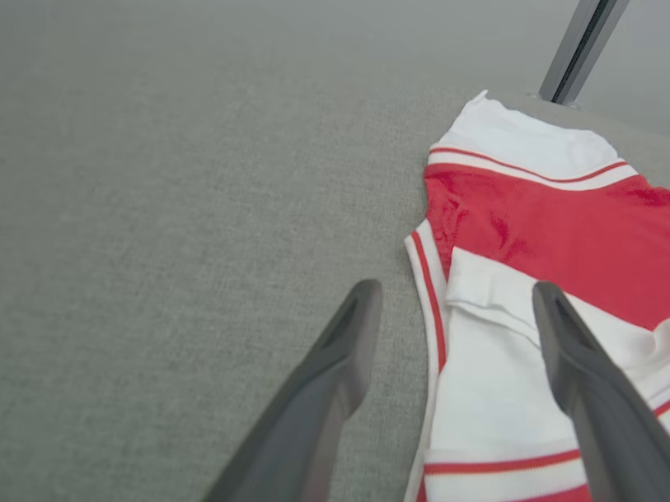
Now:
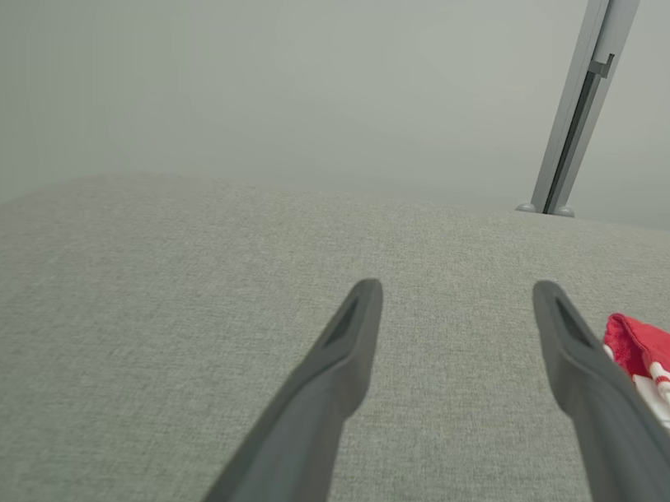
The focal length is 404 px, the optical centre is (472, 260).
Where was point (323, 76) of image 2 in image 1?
out of view
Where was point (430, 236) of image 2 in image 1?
[436, 107]
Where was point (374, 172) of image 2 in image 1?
[372, 31]
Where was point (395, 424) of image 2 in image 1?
[395, 288]
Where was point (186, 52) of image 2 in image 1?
out of view
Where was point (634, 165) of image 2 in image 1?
[655, 64]
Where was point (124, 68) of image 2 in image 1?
out of view
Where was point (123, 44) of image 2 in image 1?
out of view
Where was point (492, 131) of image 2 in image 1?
out of view
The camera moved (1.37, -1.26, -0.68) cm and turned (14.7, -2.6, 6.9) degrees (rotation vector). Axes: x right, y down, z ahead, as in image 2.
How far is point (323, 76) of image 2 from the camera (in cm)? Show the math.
In image 1: out of view, so can't triangulate
Depth: about 59.5 cm
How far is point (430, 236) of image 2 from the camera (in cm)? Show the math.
In image 1: (436, 107)
Lens distortion: small
With the camera's turn undone = (436, 107) rotated by (-14.7, 2.6, -6.9) degrees = (445, 221)
Shift in x = 445 - 430 = 15 px
Pixels from centre = 445 - 472 = -27 px
Depth = (focal length * move right - pixels from centre * move ahead) / shift = (404 * 1.37 - (-27) * (-0.68)) / 15 = (553.48 - 18.36) / 15 = 535.12 / 15 = 35.7 cm
